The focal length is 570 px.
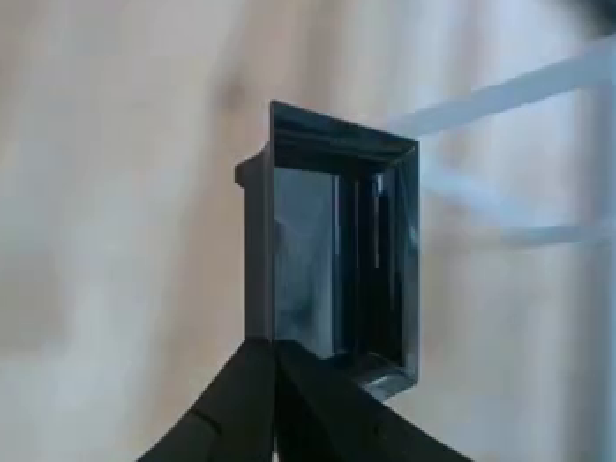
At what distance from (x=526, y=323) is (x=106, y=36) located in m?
0.352

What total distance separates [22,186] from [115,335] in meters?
0.069

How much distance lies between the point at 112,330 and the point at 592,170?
1.550ft

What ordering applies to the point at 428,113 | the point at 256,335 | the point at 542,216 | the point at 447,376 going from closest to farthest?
1. the point at 256,335
2. the point at 428,113
3. the point at 447,376
4. the point at 542,216

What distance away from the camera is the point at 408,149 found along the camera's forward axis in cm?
14.1

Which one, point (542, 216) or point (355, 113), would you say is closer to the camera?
point (355, 113)

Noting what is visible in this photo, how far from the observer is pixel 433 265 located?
37.5 centimetres

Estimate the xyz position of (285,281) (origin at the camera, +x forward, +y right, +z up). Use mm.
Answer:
(127, -5, -11)

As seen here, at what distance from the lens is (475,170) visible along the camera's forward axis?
42.2cm

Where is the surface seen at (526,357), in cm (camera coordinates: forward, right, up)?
(43.8, 15.5, -9.2)

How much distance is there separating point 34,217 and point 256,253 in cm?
13.1

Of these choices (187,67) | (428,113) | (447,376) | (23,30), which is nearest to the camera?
(23,30)

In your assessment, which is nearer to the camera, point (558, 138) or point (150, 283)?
point (150, 283)

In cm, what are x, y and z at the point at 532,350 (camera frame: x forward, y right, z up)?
(44.5, 16.1, -8.8)

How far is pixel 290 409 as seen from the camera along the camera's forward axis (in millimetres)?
85

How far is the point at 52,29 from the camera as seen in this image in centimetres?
22.1

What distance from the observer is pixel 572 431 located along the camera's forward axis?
18.50 inches

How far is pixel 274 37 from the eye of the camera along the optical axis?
306 mm

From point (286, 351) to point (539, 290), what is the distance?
404 mm

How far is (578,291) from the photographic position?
1.660 feet

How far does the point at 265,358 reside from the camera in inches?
3.73

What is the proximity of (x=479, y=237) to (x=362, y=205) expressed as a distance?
0.953 feet

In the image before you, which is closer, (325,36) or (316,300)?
(316,300)
